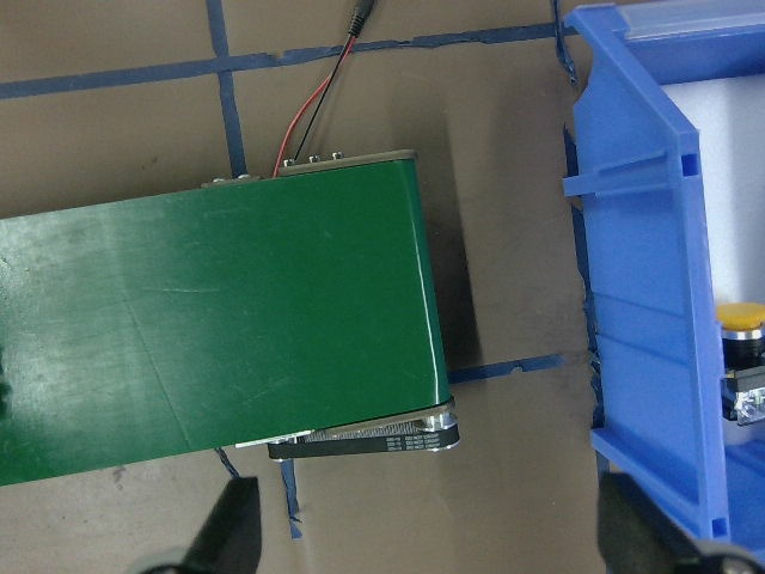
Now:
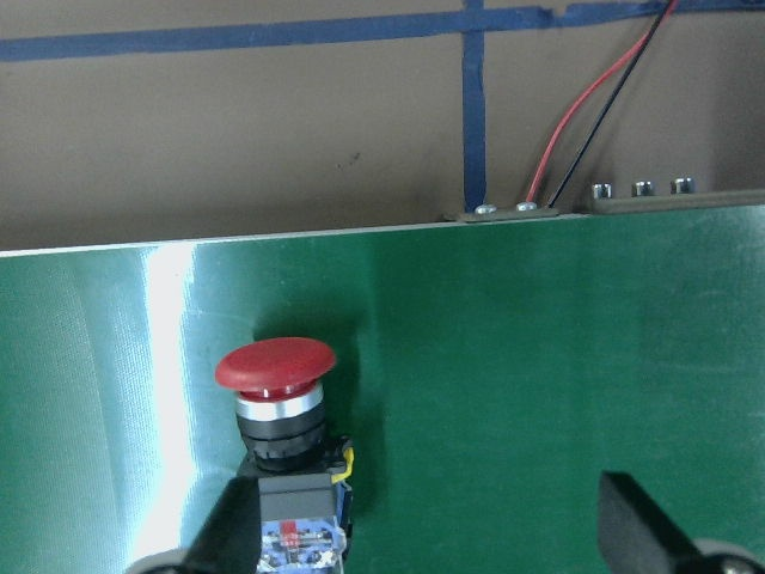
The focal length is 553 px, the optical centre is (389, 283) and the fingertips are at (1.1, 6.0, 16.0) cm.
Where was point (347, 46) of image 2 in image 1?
[138, 85]
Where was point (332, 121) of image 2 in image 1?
[134, 137]
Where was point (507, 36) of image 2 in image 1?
[247, 73]
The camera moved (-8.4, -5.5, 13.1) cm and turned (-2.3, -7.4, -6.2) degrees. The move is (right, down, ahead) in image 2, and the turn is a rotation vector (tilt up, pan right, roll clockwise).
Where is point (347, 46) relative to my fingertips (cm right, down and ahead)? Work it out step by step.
Same point in image 1: (138, 85)
Lens distortion: small
Without the rotation = (138, 85) rotated by (2.3, 7.4, 6.2) degrees = (239, 48)
Parallax in x = 239 - 347 = -108 px
Pixels from centre = 239 - 389 = -150 px
Depth = (focal length * move right - pixels from centre * move ahead) / parallax = (553 * (-8.4) - (-150) * 13.1) / (-108) = (-4645.2 - (-1965)) / (-108) = -2680.2 / (-108) = 24.8 cm
Right of the camera = (x - centre x) * depth / focal length = (347 - 389) * 24.8 / 553 = -1.9 cm
Down from the camera = (y - centre y) * depth / focal length = (46 - 283) * 24.8 / 553 = -10.6 cm
From the fingertips = (right, down, depth) - fingertips = (-1.9, -10.6, 24.8) - (1.1, 6.0, 16.0) = (-3.0, -16.6, 8.8) cm
Between the fingers? no
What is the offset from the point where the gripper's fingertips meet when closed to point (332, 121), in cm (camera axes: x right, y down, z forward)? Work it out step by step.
Same point in image 1: (134, 137)
Lens distortion: small
Without the rotation = (134, 137) rotated by (2.3, 7.4, 6.2) degrees = (231, 98)
Parallax in x = 231 - 332 = -101 px
Pixels from centre = 231 - 389 = -158 px
Depth = (focal length * move right - pixels from centre * move ahead) / parallax = (553 * (-8.4) - (-158) * 13.1) / (-101) = (-4645.2 - (-2069.8)) / (-101) = -2575.4 / (-101) = 25.5 cm
Right of the camera = (x - centre x) * depth / focal length = (332 - 389) * 25.5 / 553 = -2.6 cm
Down from the camera = (y - centre y) * depth / focal length = (121 - 283) * 25.5 / 553 = -7.5 cm
From the fingertips = (right, down, depth) - fingertips = (-2.6, -7.5, 25.5) - (1.1, 6.0, 16.0) = (-3.7, -13.5, 9.5) cm
Between the fingers? no
